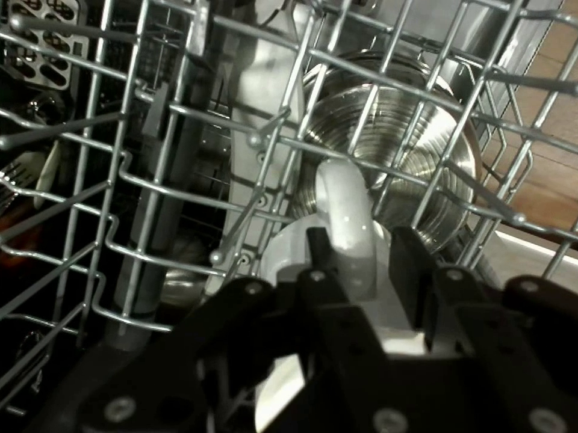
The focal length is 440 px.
How much more remote from the camera is the point at (0, 17) than the point at (403, 370) in centimeters? Return JSON.
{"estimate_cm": 14.2}
Out of the white cup located at (281, 246) and the point at (257, 106), which is closer in? Return JSON.
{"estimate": "white cup located at (281, 246)"}
how far is it the point at (0, 17) to the white cup located at (281, 246)
Use centimeters. Return JSON.
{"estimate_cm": 19.4}
